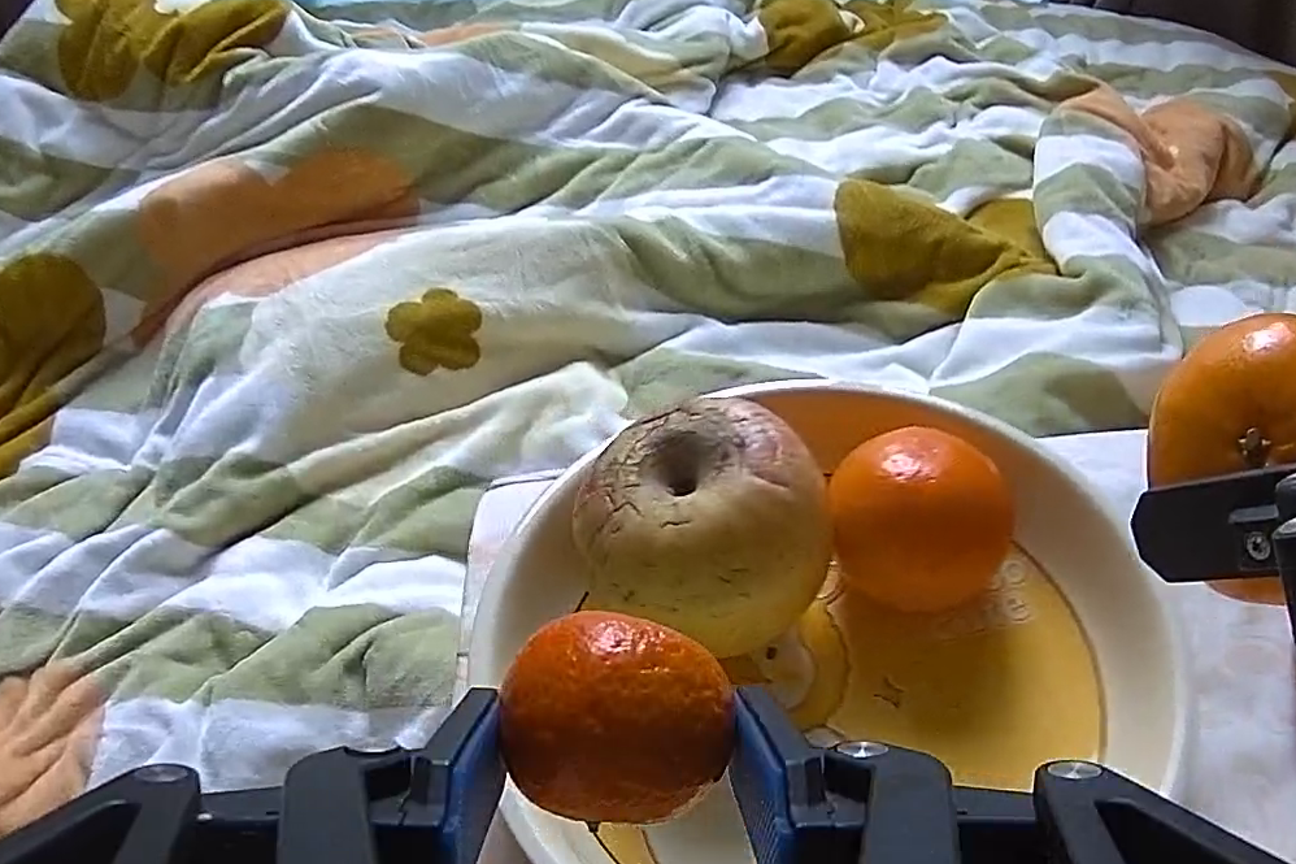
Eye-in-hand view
Should I advise someone starting from the small mandarin located at [617, 717] to search to the right in the image for the small orange located at [920, 516]? Answer in JSON.
=> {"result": "yes"}
Which way do you tap the wrinkled yellowish apple, left or right in this view, to open the gap between it and the small orange located at [920, 516]? Answer in JSON.
=> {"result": "left"}
If the items were listed from top to bottom as they appear in the image, would the wrinkled yellowish apple come after the small mandarin located at [617, 717]? Answer in JSON.
=> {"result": "no"}
Towing the small mandarin located at [617, 717] and the wrinkled yellowish apple away from the lens together, is the small mandarin located at [617, 717] the trailing one? Answer in JSON.
=> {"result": "yes"}
If a lamp at the camera lit two equally pale objects, which would get more light, the wrinkled yellowish apple or the small mandarin located at [617, 717]? Answer in JSON.
=> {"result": "the small mandarin"}
